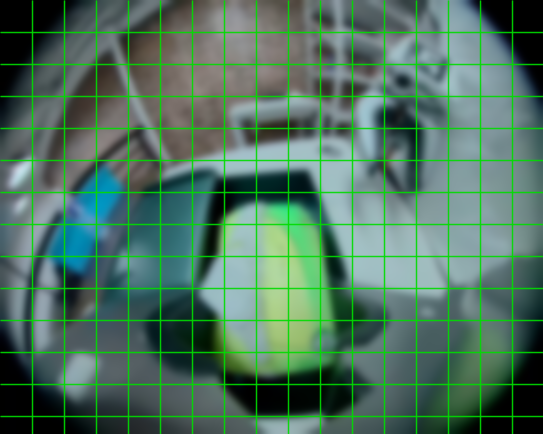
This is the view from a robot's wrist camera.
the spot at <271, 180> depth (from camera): 178mm.
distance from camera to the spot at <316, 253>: 102mm.
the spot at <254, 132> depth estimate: 1587mm.
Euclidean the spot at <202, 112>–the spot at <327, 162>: 1887mm.
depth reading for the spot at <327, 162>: 275mm.
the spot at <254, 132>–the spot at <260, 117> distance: 775mm.
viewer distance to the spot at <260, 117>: 907mm.
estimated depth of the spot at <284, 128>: 1589mm.
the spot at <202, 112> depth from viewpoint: 1268mm.
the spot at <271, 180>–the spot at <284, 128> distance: 1858mm.
